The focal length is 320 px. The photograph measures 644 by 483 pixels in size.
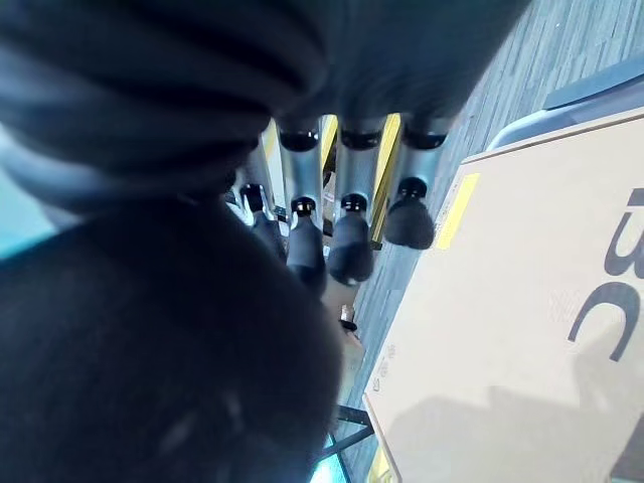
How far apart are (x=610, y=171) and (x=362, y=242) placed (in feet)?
0.94

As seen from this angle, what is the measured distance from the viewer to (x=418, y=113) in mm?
91

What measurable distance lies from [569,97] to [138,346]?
18.51 inches

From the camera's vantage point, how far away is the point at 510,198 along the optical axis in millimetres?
372

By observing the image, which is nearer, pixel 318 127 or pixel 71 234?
pixel 71 234

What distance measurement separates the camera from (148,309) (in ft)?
0.21

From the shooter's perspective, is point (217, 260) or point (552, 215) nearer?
point (217, 260)

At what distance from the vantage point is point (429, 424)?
36.5 cm

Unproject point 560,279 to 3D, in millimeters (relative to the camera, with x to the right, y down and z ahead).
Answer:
(210, 18, 265)

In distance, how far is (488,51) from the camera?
75 millimetres

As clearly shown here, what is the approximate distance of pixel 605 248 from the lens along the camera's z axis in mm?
241

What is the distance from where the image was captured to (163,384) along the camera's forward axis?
61 mm

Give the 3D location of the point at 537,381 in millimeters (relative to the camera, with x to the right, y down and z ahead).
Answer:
(182, 98, 253)

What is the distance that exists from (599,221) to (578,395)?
0.14 metres

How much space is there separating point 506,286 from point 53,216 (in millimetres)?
359

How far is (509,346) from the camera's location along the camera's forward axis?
0.949ft

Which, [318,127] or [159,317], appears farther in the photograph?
[318,127]

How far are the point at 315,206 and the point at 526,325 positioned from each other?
0.835 feet

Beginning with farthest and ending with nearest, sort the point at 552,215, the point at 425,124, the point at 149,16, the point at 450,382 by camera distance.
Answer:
the point at 450,382 > the point at 552,215 > the point at 425,124 > the point at 149,16

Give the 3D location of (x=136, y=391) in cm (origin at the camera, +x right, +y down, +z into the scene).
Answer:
(-3.1, 2.5, 5.9)

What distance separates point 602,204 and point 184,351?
0.33 metres

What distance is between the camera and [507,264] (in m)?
0.33

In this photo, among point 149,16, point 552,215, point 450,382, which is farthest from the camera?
point 450,382
